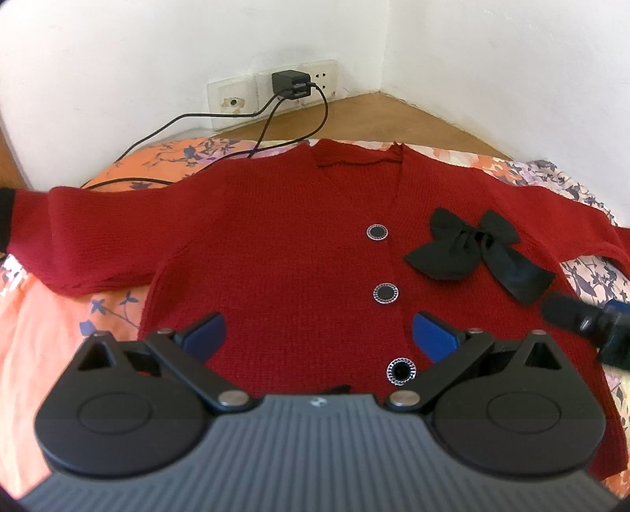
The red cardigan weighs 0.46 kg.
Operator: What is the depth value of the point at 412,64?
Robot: approx. 53.0 cm
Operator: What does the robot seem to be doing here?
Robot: It seems to be handling or folding a red cardigan laid out on a bed.
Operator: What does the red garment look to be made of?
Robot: Knitted yarn
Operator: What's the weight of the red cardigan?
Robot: 0.46 kg
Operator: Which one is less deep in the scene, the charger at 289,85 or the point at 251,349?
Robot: the point at 251,349
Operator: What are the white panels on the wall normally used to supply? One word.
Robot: Electricity
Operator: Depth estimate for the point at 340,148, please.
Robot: approx. 38.0 cm
